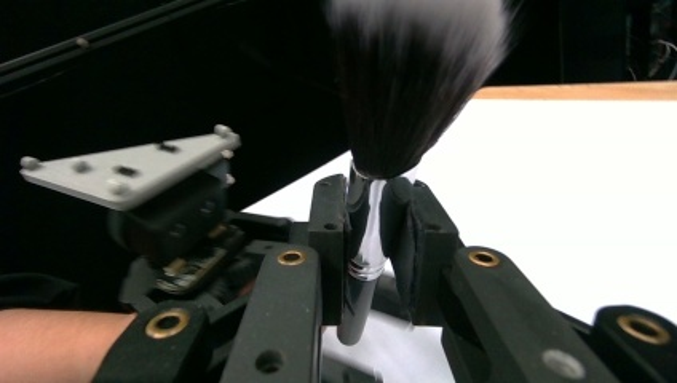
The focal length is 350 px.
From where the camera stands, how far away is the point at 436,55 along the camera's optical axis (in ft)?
0.210

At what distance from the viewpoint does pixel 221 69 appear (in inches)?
39.47

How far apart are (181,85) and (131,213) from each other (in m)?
0.939

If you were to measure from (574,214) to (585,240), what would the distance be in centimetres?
3.0

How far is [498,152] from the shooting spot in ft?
1.255

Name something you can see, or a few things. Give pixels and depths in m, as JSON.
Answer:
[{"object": "makeup brush", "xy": [399, 88], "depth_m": 0.068}]

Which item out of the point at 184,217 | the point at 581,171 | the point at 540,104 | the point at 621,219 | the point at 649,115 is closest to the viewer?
the point at 184,217

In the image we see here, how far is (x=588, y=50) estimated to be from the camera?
1.234m

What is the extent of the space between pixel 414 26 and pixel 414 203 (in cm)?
4.2

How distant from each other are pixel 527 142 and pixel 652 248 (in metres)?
0.188

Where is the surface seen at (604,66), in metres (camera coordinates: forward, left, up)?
(1.268, -0.981, 0.461)

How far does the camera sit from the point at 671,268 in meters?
0.195

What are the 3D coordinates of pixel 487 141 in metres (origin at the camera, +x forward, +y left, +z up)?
(0.415, -0.179, 0.060)

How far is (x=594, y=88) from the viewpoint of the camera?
468mm

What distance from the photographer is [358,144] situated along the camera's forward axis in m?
0.080

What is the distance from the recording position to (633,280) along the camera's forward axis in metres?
0.198

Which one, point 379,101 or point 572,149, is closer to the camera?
point 379,101

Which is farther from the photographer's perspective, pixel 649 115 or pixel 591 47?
pixel 591 47
